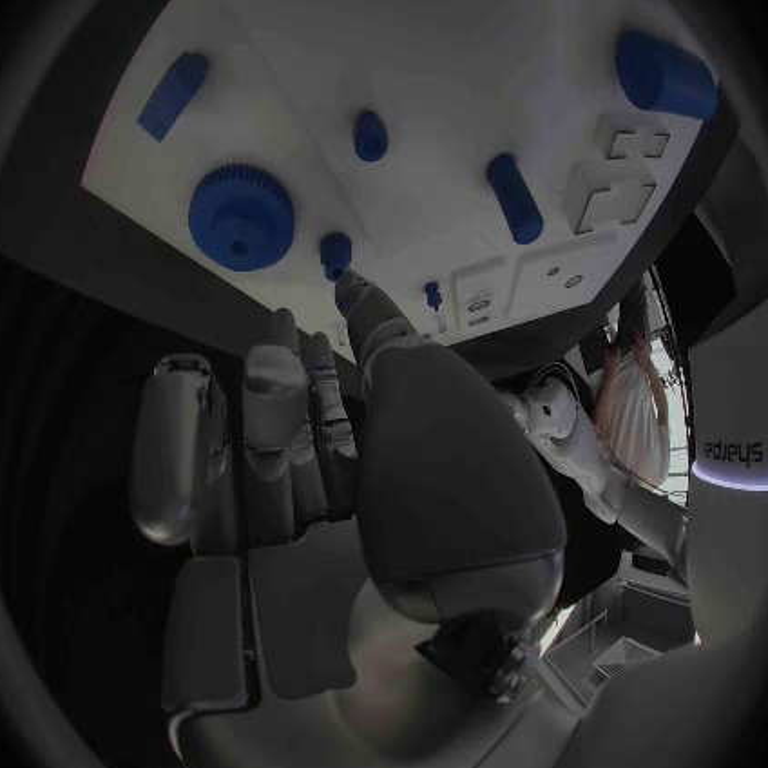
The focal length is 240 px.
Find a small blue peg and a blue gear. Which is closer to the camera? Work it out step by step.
Small blue peg: at (334, 250), depth ≈ 14.6 cm
Blue gear: at (240, 216), depth ≈ 10.0 cm
Comparison: 10.0 < 14.6
Closer: blue gear
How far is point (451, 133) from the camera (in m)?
0.085
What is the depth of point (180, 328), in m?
0.205
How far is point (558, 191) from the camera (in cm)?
12.4
